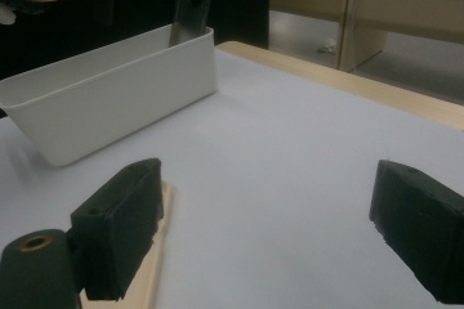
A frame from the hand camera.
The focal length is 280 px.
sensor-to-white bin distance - 32.1 centimeters.
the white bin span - 25.5 centimeters.
